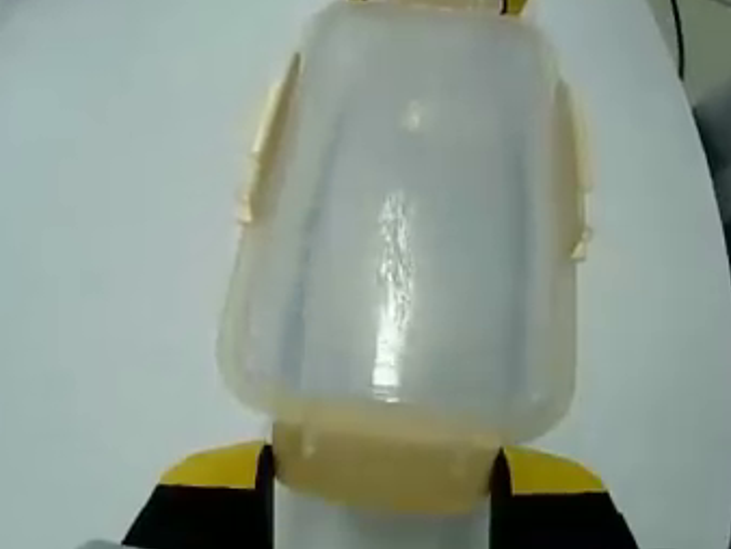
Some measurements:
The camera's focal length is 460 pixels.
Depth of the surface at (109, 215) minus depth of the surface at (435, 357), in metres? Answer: approx. 0.064 m
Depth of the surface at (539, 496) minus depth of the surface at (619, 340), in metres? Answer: approx. -0.117 m
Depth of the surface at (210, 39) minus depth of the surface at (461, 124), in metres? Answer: approx. 0.078 m
